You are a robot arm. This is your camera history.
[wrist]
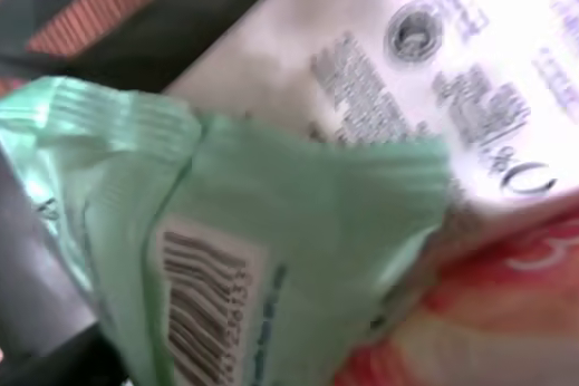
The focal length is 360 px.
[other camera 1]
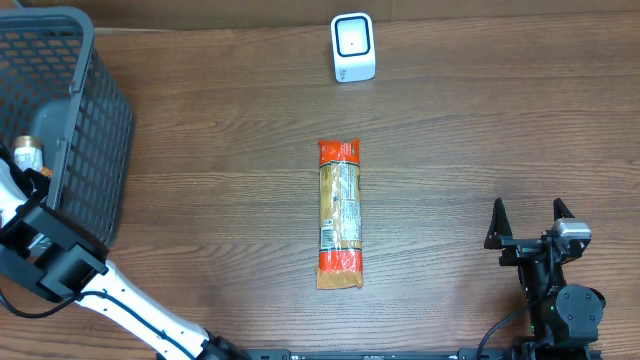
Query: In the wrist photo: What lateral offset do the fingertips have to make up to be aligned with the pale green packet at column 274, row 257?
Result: right by 0.1 inches
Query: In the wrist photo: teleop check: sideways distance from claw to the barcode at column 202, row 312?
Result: left by 0.4 inches
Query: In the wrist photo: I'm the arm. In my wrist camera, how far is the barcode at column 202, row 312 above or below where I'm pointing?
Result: up by 1.1 inches
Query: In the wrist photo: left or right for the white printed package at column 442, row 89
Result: right
